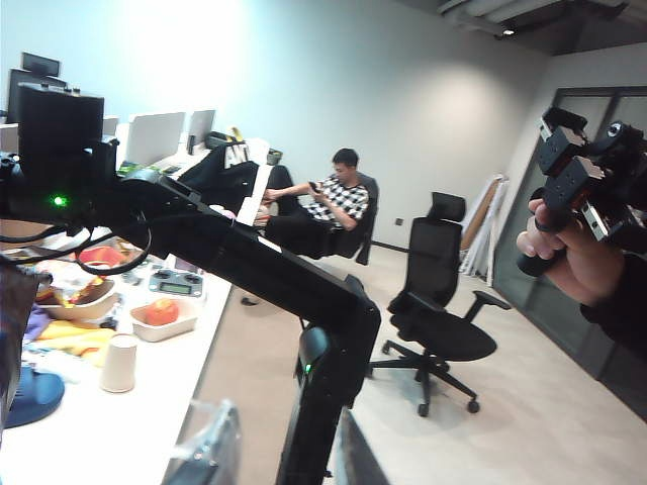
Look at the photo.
### distance from camera to point [485, 228] (meters)?
About 5.68 m.

### Compute the norm of the vector from point [480, 232] to point [485, 228]. Report lengths in meters.
About 0.08 m.

### How far is point [217, 151] from where the picture was taken (meters)?
About 2.04 m.

### Find the depth of point [206, 397]. Report lengths in meters.
About 2.15 m.

### For this image, determine the depth of point [480, 232]. Report lengths in meters.
About 5.70 m.

### In this picture, how far from the camera is point [3, 49] (meters)?
About 4.20 m.

### Please tell me the depth of point [587, 59] as seen from the camera. Report lengths in meters.
About 4.62 m.

